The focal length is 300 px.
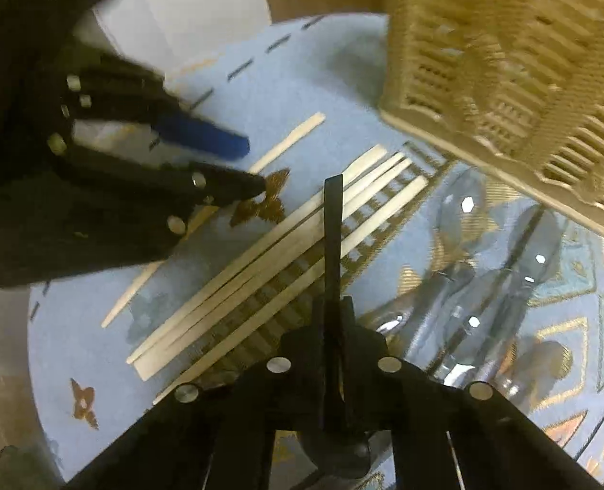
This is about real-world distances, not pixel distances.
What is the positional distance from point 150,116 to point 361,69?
0.477ft

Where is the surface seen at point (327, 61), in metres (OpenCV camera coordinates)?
(0.016, -0.137, 0.189)

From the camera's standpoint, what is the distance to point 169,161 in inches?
7.25

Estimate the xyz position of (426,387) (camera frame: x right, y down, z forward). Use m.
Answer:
(0.033, 0.040, 0.069)

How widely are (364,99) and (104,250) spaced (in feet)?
0.55

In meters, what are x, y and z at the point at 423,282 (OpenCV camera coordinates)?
(0.059, 0.018, 0.134)

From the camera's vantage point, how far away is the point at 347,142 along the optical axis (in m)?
0.16

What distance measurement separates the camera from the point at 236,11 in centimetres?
37.3

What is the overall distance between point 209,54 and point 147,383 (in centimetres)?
26.2

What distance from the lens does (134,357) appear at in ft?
0.48

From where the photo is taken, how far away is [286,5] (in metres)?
0.36

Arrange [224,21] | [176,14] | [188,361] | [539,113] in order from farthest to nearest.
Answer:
[224,21] > [176,14] > [188,361] > [539,113]

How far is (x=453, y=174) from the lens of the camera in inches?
5.75

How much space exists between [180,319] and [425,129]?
0.17 m

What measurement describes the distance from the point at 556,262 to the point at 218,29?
53.9cm

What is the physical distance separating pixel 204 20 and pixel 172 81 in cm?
25.8

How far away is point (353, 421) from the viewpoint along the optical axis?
6.5 cm

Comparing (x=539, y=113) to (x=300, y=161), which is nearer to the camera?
(x=539, y=113)

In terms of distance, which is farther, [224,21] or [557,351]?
[224,21]

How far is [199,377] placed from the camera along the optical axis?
13.9 cm

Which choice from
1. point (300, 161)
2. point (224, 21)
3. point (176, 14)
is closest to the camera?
point (300, 161)

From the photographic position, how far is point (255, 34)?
21.6 centimetres

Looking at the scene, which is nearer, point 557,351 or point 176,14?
point 557,351
